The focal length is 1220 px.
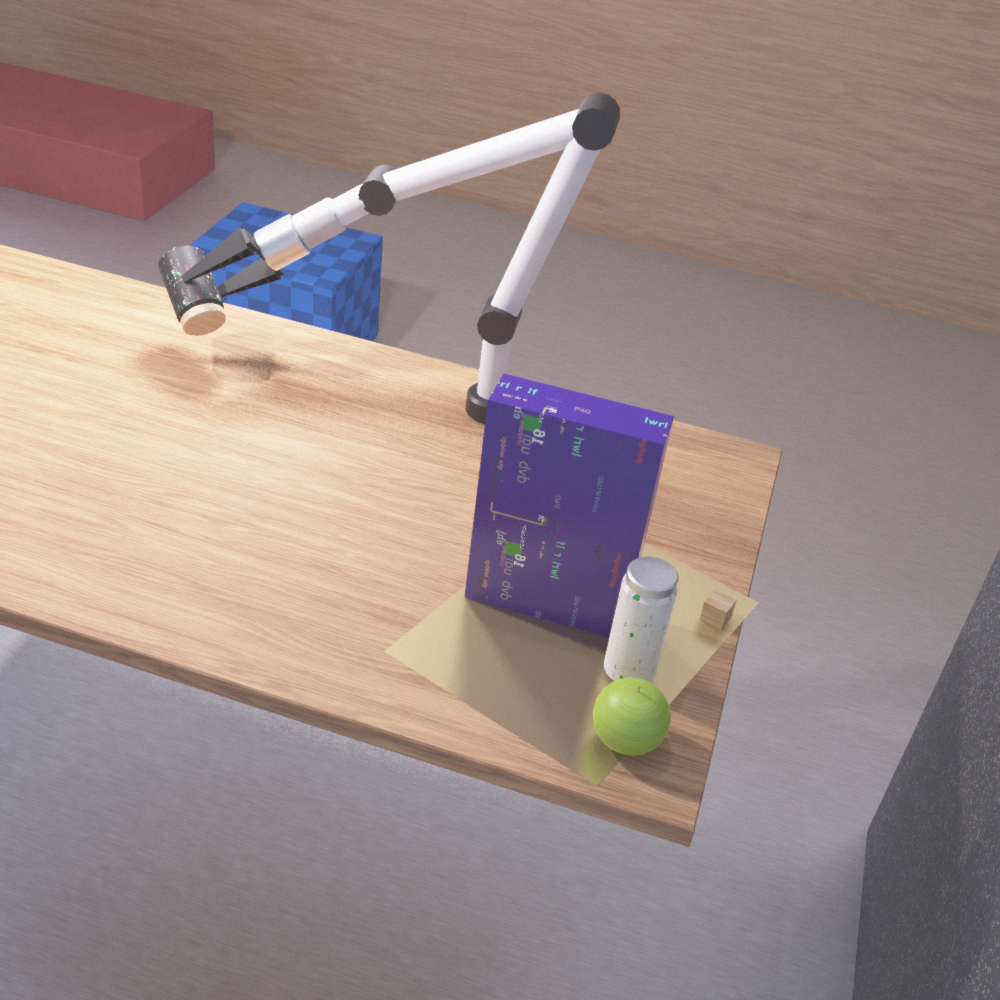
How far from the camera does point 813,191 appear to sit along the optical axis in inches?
145.06

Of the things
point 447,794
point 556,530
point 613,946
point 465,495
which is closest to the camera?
point 556,530

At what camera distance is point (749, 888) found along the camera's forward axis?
207.1 centimetres

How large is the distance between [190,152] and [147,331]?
7.376 ft

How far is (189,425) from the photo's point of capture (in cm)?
167.8

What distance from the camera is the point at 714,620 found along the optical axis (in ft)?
4.804

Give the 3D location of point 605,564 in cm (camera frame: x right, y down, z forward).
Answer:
(11.8, 7.2, 137.2)

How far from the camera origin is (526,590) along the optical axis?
4.688ft

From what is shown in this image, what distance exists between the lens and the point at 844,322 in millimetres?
3699

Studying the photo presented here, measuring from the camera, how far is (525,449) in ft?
4.307

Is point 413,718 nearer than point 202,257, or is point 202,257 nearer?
point 413,718

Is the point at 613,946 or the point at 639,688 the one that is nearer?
the point at 639,688

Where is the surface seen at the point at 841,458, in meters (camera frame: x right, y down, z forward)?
(0.871, -0.106, 3.121)

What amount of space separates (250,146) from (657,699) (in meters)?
3.471

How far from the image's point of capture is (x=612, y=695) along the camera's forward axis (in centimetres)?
127.0

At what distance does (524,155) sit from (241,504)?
1.871ft

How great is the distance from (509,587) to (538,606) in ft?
0.135
